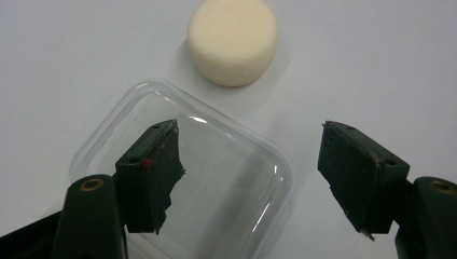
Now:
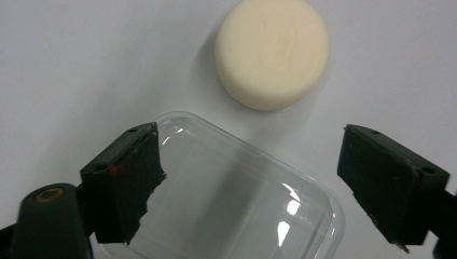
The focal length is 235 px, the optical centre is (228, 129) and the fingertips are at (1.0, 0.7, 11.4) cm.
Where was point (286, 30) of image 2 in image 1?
[241, 15]
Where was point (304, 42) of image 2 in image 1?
[256, 23]
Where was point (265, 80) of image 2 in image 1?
[222, 47]
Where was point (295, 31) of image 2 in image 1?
[249, 16]
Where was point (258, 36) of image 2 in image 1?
[219, 19]
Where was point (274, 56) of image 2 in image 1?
[231, 32]
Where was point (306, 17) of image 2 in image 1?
[258, 7]
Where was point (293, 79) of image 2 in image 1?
[246, 47]
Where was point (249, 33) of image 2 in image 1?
[212, 18]
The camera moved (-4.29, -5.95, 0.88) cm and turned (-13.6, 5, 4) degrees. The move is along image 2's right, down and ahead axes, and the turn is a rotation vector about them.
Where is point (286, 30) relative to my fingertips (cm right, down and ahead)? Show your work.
In image 1: (241, 15)
Lens distortion: small
Corrected for the turn = (241, 15) rotated by (13.6, -5, -4) degrees = (209, -65)
Parallax in y = -65 - 30 = -95 px
Pixels from centre = -65 - 129 = -194 px
Depth = (focal length * move down - pixels from centre * move ahead) / parallax = (235 * (-5.95) - (-194) * 0.88) / (-95) = (-1398.25 - (-170.72)) / (-95) = -1227.53 / (-95) = 12.9 cm
Right of the camera = (x - centre x) * depth / focal length = (286 - 228) * 12.9 / 235 = 3.2 cm
Down from the camera = (y - centre y) * depth / focal length = (30 - 129) * 12.9 / 235 = -5.4 cm
From the fingertips = (right, down, depth) - fingertips = (3.2, -5.4, 12.9) - (1.0, 0.7, 11.4) = (2.2, -6.1, 1.5) cm
Between the fingers? no
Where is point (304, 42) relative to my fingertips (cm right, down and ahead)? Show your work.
In image 1: (256, 23)
Lens distortion: small
Corrected for the turn = (256, 23) rotated by (13.6, -5, -4) degrees = (227, -54)
Parallax in y = -54 - 42 = -96 px
Pixels from centre = -54 - 129 = -183 px
Depth = (focal length * move down - pixels from centre * move ahead) / parallax = (235 * (-5.95) - (-183) * 0.88) / (-96) = (-1398.25 - (-161.04)) / (-96) = -1237.21 / (-96) = 12.9 cm
Right of the camera = (x - centre x) * depth / focal length = (304 - 228) * 12.9 / 235 = 4.2 cm
Down from the camera = (y - centre y) * depth / focal length = (42 - 129) * 12.9 / 235 = -4.8 cm
From the fingertips = (right, down, depth) - fingertips = (4.2, -4.8, 12.9) - (1.0, 0.7, 11.4) = (3.2, -5.5, 1.5) cm
Between the fingers? no
